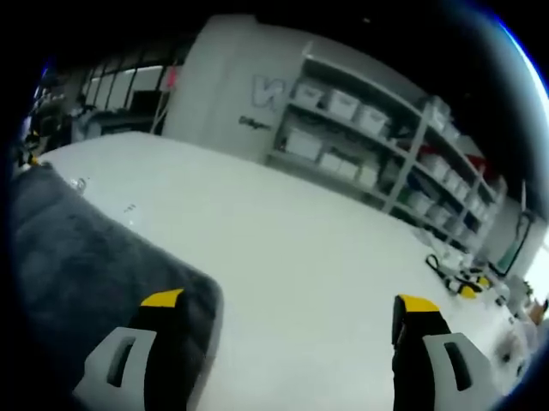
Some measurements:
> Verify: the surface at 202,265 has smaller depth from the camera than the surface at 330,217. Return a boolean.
true
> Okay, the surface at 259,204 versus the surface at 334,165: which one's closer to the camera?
surface at 259,204
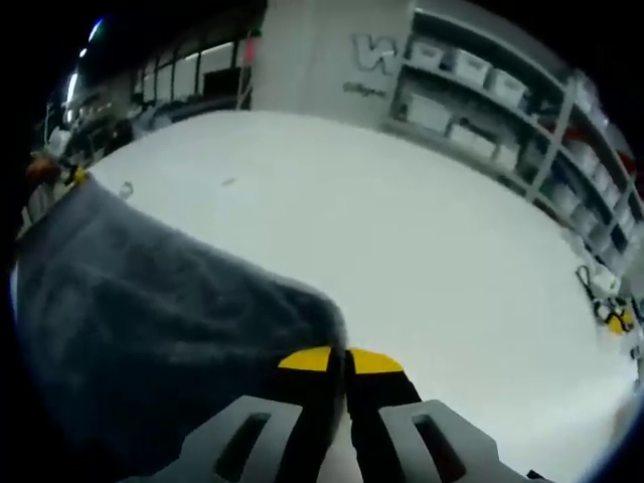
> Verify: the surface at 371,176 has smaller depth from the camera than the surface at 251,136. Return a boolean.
true
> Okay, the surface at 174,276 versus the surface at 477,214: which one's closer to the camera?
surface at 174,276
